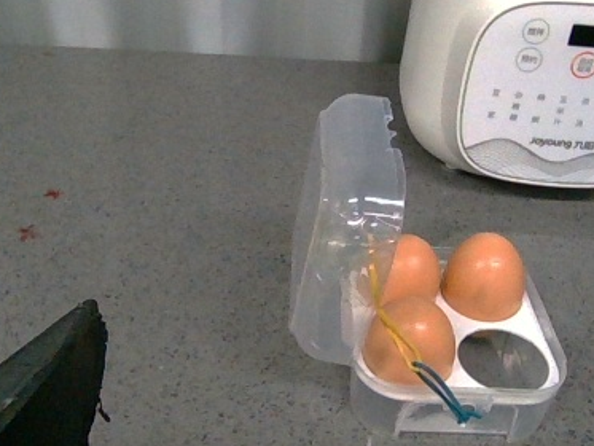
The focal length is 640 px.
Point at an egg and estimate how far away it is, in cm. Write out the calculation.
Position in the image: (486, 277)
Edge pixels: (475, 319), (496, 234)
Apparent size = √((496 - 475)² + (319 - 234)²) = 88 px
Actual size ≈ 4.5 cm
Depth = focal length × actual size / apparent size = 640 × 4.5 / 88 = 32.7 cm
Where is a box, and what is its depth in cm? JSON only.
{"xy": [507, 376], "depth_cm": 29.0}
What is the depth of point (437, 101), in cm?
45.4
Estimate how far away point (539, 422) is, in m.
0.28
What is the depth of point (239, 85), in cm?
64.7
